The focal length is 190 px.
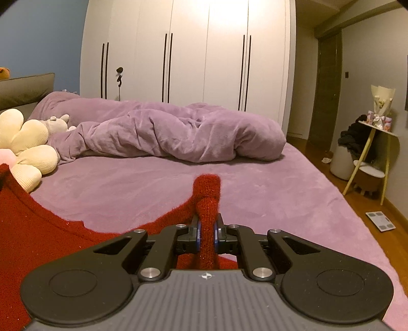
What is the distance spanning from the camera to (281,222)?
15.21 inches

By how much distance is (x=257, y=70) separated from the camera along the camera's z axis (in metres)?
1.636

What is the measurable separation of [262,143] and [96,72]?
217.2 cm

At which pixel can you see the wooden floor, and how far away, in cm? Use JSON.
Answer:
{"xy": [319, 156], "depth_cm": 253.7}

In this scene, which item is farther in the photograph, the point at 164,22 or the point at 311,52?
the point at 311,52

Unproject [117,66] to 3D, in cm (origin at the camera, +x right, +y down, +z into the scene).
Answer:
(-100.8, -120.4, 173.0)

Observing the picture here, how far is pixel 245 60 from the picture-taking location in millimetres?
1614

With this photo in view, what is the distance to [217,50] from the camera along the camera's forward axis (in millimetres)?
1606

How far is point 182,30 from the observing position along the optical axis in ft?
5.031

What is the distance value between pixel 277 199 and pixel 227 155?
0.275 m

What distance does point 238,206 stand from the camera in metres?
0.445

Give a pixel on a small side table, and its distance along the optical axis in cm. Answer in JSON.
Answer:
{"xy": [366, 147], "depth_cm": 125.1}

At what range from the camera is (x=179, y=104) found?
1.879 meters

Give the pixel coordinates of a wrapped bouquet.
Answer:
(381,100)

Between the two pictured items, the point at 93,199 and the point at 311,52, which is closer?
the point at 93,199

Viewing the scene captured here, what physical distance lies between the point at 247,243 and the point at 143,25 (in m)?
2.288

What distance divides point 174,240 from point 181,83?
1.960 metres

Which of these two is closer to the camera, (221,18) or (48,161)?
(48,161)

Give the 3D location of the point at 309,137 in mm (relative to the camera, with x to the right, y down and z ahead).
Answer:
(1965, -689, 3281)

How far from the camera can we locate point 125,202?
1.450 ft
